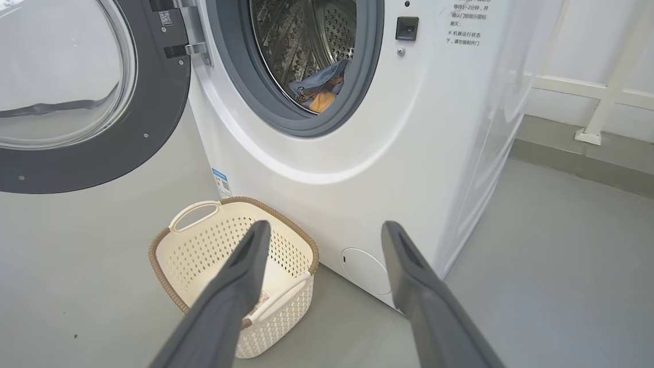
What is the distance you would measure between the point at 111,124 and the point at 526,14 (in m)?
0.569

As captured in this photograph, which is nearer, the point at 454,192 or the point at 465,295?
the point at 454,192

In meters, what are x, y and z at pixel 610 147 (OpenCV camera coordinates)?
(0.817, -0.105, 0.805)

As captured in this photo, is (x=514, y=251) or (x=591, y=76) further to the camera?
(x=591, y=76)

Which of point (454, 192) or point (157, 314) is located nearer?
point (454, 192)

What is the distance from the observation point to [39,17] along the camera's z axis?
32.8cm

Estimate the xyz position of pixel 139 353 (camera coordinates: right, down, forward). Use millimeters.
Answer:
(-311, 283, 450)

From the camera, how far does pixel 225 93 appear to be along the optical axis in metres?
0.519

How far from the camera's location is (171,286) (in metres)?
0.429

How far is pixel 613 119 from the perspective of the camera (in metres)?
0.781

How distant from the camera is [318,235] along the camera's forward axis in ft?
1.719

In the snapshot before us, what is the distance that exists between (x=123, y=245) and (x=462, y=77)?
788mm

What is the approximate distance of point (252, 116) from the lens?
50.8 cm

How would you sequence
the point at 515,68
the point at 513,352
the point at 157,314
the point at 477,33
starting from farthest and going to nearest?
the point at 157,314 > the point at 513,352 > the point at 515,68 > the point at 477,33

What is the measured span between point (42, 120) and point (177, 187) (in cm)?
47.2

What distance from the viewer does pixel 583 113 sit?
32.55 inches

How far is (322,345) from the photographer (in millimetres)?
452

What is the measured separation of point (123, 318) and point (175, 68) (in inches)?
18.49

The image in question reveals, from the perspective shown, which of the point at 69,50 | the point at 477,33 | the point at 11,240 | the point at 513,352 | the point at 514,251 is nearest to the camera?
the point at 477,33

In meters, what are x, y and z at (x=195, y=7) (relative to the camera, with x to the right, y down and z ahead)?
(-0.217, -0.294, 0.449)

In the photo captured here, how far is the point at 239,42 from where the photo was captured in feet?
1.568

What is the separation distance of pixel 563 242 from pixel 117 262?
3.291ft

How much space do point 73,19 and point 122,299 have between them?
0.499 metres
